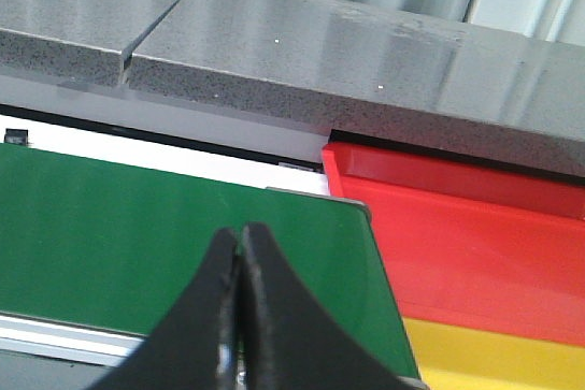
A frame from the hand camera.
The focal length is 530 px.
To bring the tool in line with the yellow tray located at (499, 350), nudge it right.
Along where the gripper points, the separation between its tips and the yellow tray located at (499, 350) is 17.4 cm.
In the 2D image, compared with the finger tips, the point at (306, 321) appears lower.
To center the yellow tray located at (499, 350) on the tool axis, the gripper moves 16.4 cm to the right and 18.8 cm down.
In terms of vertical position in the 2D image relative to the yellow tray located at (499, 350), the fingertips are further up.
